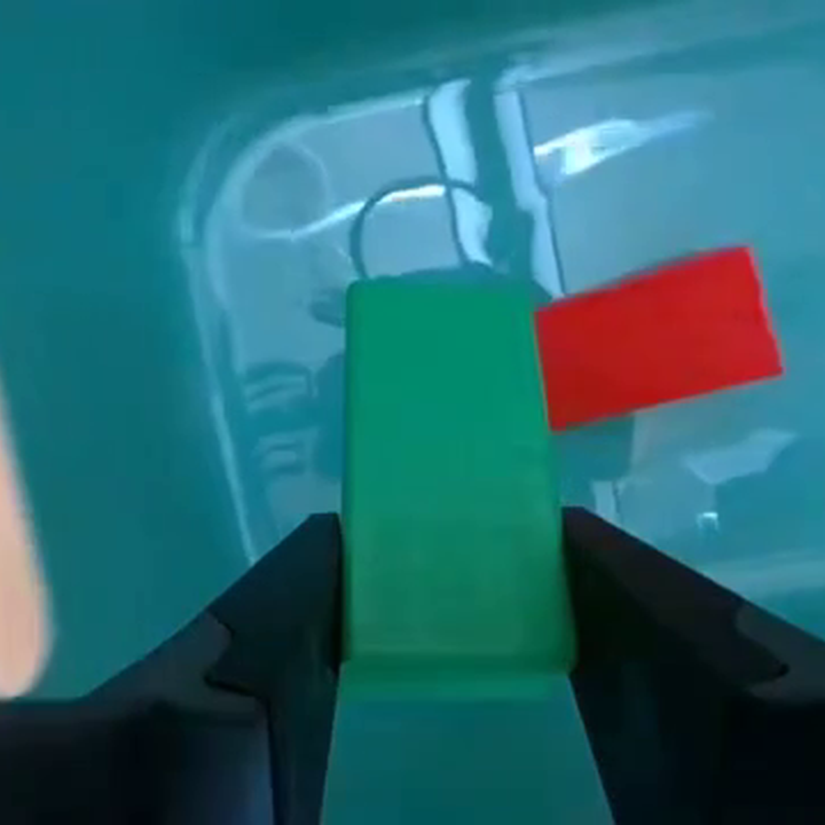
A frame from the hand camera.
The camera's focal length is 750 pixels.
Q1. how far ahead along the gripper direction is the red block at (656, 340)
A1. 6.5 centimetres from the fingertips.

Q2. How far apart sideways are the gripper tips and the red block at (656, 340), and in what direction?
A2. Something like 5.2 centimetres right.

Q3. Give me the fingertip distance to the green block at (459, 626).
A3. Around 2.3 centimetres to the green block at (459, 626).

